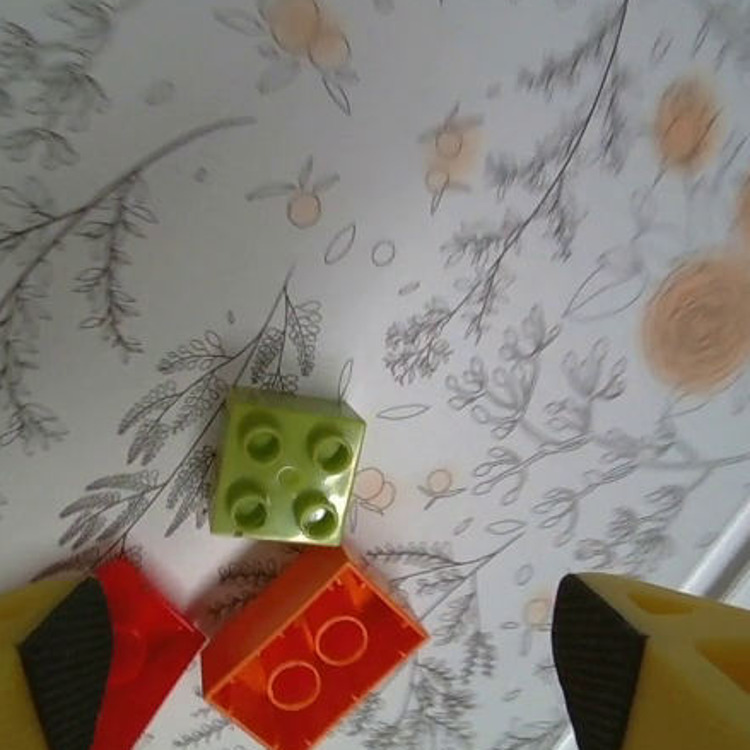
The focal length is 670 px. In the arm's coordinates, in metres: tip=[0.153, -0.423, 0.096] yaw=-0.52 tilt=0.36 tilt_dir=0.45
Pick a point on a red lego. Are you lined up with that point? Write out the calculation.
Red lego: at (315, 643)
Spot straight below the gripper: (273, 474)
Gap right in the picture: about 0.009 m
Gap up in the picture: about -0.042 m
Picture right, in the arm's axes = (cos(yaw), sin(yaw)) = (cos(-0.52), sin(-0.52)) = (0.868, -0.497)
Picture up, in the arm's axes = (-sin(yaw), cos(yaw)) = (0.497, 0.868)
Move = gap right * picture right + gap up * picture up = 0.009 * (0.868, -0.497) + (-0.042) * (0.497, 0.868) = (-0.013, -0.041) m
Target = tip + move = (0.153, -0.423) + (-0.013, -0.041) = (0.140, -0.464) m
Length of the move = sqrt((-0.013)^2 + (-0.041)^2) = 0.043 m
Lined up (within 0.02 m)? 0.043 >= 0.02, so no
